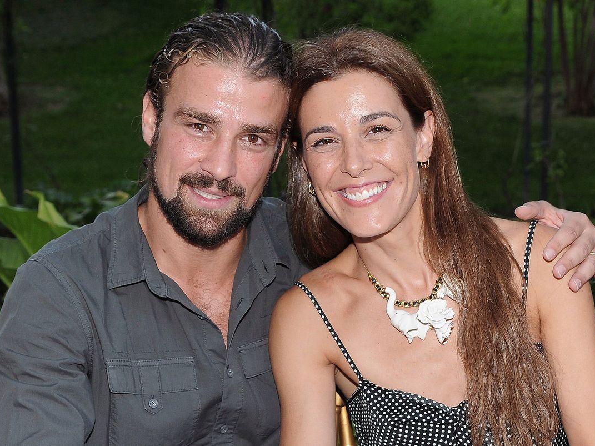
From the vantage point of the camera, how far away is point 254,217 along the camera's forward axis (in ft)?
7.51

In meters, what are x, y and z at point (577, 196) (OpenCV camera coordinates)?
(2.22, -0.21, 6.10)

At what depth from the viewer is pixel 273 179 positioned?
17.1 ft

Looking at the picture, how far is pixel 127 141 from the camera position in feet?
23.0

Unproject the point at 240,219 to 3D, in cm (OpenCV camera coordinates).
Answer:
(-15, -1, 203)

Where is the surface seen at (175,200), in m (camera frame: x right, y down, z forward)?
(-0.32, -0.06, 2.00)

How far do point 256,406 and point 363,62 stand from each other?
927mm

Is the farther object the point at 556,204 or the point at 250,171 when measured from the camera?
the point at 556,204

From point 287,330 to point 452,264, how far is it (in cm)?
47

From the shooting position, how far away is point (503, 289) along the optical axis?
75.8 inches

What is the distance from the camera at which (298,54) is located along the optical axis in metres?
2.01

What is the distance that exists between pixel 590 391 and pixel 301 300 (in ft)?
2.48

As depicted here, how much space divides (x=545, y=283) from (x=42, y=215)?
5.95ft

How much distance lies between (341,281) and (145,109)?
732 mm

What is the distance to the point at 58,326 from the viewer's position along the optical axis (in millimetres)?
1806

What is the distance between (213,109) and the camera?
1.94m

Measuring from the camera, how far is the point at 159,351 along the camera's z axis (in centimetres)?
196

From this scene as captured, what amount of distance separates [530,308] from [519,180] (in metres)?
4.57

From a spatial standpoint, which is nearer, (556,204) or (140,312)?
(140,312)

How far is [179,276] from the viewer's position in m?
2.09

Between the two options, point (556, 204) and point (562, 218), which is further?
point (556, 204)
